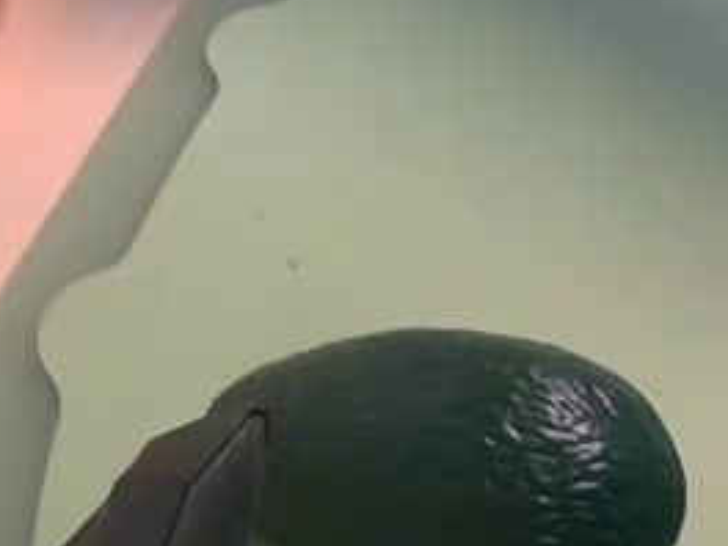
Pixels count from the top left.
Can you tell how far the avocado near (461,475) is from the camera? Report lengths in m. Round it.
Approx. 0.18 m.
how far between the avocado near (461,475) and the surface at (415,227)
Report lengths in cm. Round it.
Approx. 12 cm.
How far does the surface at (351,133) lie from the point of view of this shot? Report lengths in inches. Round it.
Approx. 12 in.
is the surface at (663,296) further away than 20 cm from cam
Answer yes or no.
Yes.
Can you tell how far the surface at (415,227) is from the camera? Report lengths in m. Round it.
Approx. 0.29 m.
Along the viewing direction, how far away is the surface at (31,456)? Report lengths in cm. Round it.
Approx. 25 cm.
